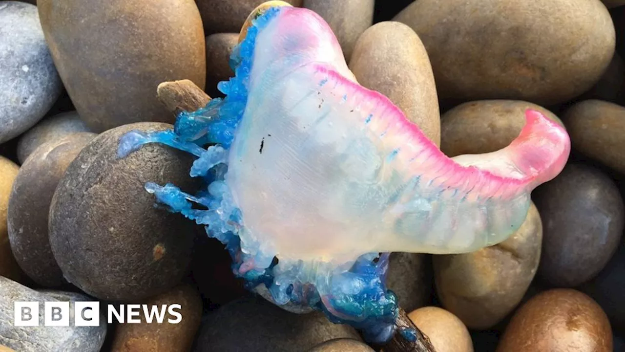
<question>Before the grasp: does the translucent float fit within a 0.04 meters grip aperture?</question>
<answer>no</answer>
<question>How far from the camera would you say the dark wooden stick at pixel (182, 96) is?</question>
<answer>0.327 meters</answer>
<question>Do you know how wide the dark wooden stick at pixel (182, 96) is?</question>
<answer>0.013 meters</answer>
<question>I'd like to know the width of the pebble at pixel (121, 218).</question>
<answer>0.060 meters</answer>
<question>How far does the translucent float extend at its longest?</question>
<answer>0.130 meters</answer>
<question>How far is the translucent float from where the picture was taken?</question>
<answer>0.288 meters</answer>
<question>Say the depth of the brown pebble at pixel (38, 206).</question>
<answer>0.333 meters</answer>
